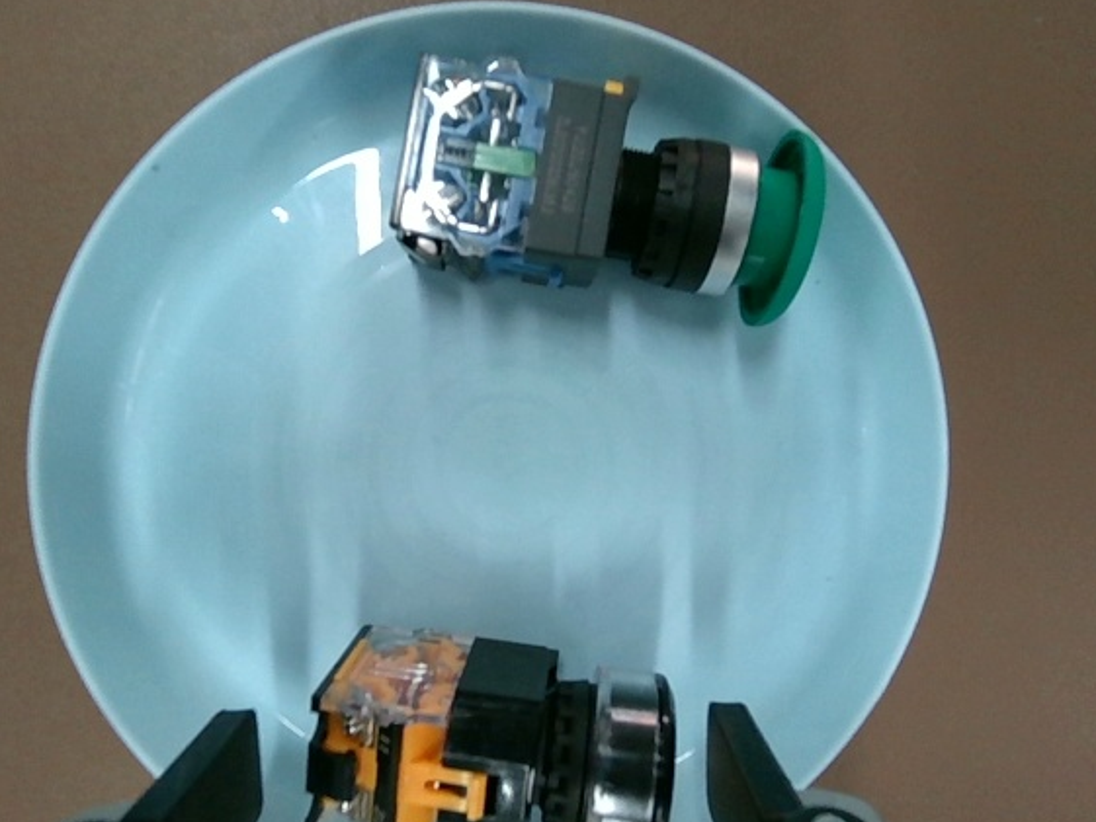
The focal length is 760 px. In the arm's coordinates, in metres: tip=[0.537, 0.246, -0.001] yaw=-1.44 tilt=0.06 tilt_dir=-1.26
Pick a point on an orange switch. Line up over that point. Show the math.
Orange switch: at (491, 739)
Going straight down, the gripper lands at: (488, 722)
Offset right in the image: about 0.001 m
Offset up in the image: about 0.008 m (measured in the arm's xy plane; from this camera angle, the point appears below the landing spot)
Image right, in the arm's axes = (cos(yaw), sin(yaw)) = (cos(-1.44), sin(-1.44)) = (0.130, -0.991)
Image up, in the arm's axes = (-sin(yaw), cos(yaw)) = (0.991, 0.130)
Move = offset right * image right + offset up * image up = 0.001 * (0.130, -0.991) + 0.008 * (0.991, 0.130) = (0.008, 0.000) m
Goal = tip + move = (0.537, 0.246) + (0.008, 0.000) = (0.545, 0.246) m
Distance to move = sqrt(0.008^2 + 0.000^2) = 0.008 m
Lined up to begin with (within 0.02 m)? 0.008 < 0.02, so yes
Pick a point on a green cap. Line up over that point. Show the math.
Green cap: at (786, 229)
Going straight down, the gripper lands at: (488, 722)
Offset right in the image: about 0.060 m
Offset up in the image: about 0.102 m
Image right, in the arm's axes = (cos(yaw), sin(yaw)) = (cos(-1.44), sin(-1.44)) = (0.130, -0.991)
Image up, in the arm's axes = (-sin(yaw), cos(yaw)) = (0.991, 0.130)
Move = offset right * image right + offset up * image up = 0.060 * (0.130, -0.991) + 0.102 * (0.991, 0.130) = (0.109, -0.046) m
Goal = tip + move = (0.537, 0.246) + (0.109, -0.046) = (0.646, 0.200) m
Distance to move = sqrt(0.109^2 + (-0.046)^2) = 0.118 m
Lined up to begin with (within 0.02 m)? 0.118 >= 0.02, so no
